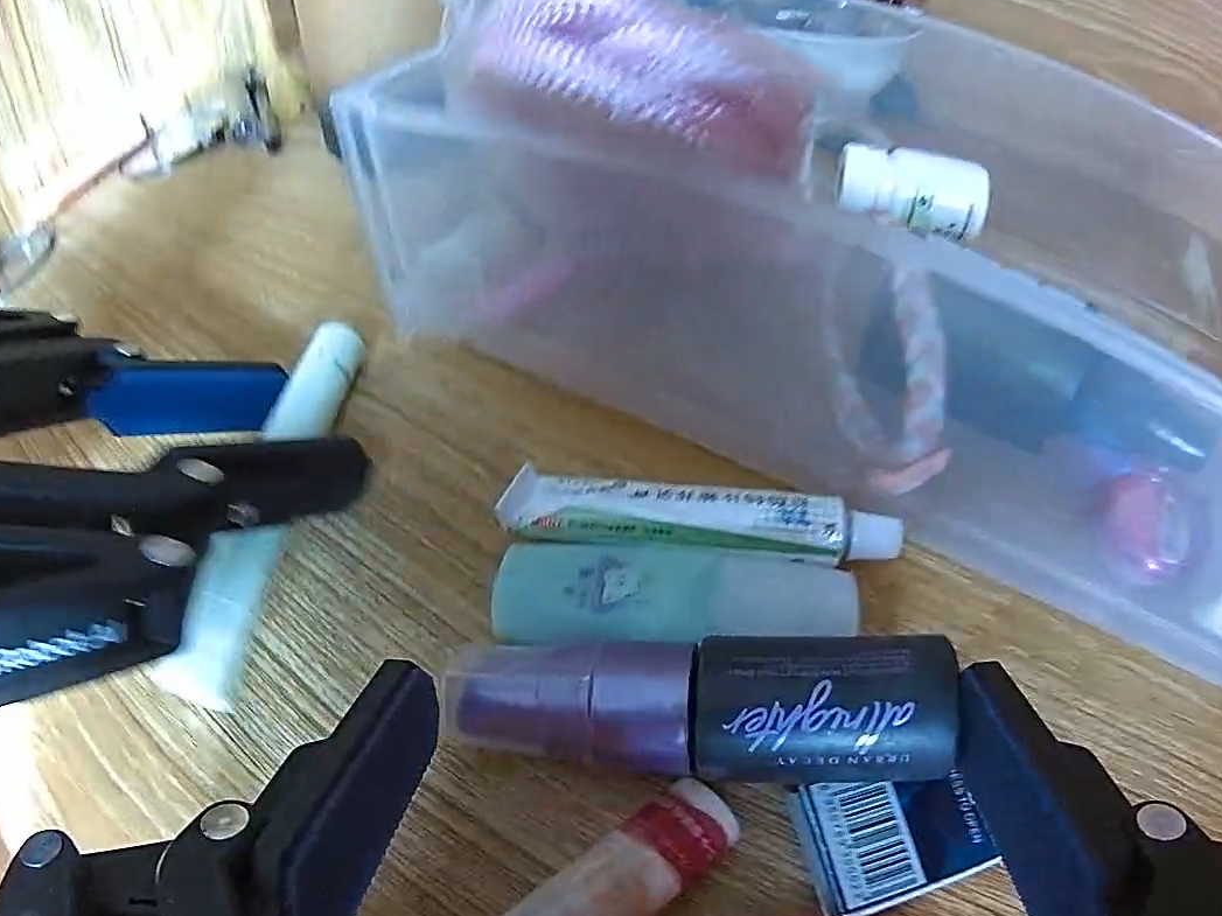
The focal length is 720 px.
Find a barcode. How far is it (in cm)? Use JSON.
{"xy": [889, 841], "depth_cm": 11.3}
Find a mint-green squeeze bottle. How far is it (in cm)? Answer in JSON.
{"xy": [668, 596], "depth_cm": 13.5}
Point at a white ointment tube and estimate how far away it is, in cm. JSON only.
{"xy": [690, 515], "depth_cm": 14.6}
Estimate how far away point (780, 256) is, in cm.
11.7
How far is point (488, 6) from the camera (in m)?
0.105
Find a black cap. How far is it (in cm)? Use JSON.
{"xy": [702, 713], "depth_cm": 10.7}
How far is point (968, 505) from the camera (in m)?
0.142
